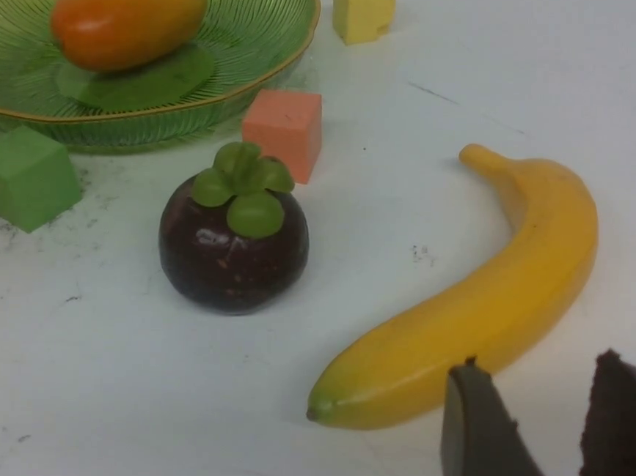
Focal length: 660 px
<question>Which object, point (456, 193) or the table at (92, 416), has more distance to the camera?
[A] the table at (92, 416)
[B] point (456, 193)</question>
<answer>B</answer>
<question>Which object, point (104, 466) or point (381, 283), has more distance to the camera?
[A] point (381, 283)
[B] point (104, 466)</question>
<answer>A</answer>
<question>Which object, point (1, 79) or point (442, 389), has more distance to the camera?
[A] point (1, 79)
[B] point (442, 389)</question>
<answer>A</answer>
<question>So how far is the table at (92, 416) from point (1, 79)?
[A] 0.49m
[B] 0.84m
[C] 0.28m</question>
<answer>C</answer>
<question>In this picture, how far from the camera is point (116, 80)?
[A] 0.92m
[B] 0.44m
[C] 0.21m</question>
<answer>B</answer>
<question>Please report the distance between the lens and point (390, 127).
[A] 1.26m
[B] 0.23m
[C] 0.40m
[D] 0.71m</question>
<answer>C</answer>
